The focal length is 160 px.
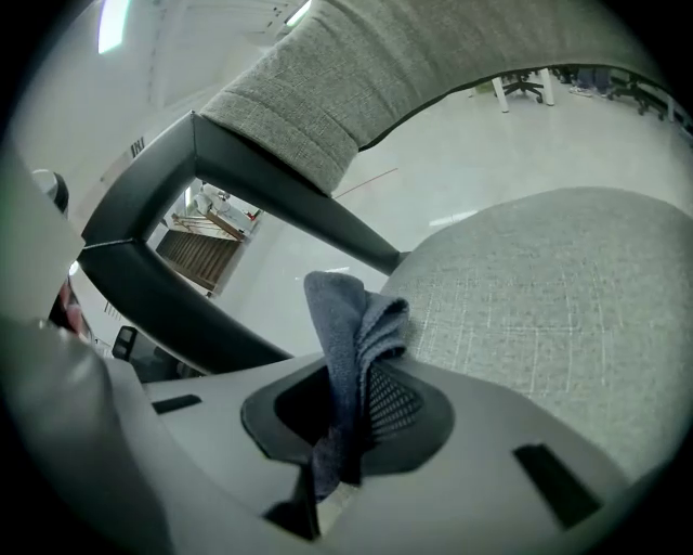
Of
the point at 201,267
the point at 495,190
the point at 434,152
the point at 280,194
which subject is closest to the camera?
the point at 280,194

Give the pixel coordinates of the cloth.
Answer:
[352, 324]

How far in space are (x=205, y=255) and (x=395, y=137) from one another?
4.69 meters

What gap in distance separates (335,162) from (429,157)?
1.32m

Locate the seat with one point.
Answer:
(541,292)

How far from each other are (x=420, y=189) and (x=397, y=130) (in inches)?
64.71

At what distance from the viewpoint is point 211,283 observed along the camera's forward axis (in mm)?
2790

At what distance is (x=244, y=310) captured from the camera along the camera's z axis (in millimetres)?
1684

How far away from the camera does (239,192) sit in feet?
0.28

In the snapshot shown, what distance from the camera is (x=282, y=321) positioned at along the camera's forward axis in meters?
1.09

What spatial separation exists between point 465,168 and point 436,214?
0.40m

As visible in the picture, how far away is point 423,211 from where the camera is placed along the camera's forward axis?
0.80 meters

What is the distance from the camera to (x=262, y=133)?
0.08m

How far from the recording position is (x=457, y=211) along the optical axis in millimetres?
670

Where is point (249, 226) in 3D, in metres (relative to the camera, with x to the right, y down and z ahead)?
(-2.162, -1.002, 3.014)

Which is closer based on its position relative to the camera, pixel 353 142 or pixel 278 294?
pixel 353 142

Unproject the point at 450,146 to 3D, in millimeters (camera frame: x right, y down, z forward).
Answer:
(727, -939, 914)

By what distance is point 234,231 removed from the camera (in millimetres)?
3253

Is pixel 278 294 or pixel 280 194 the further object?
pixel 278 294
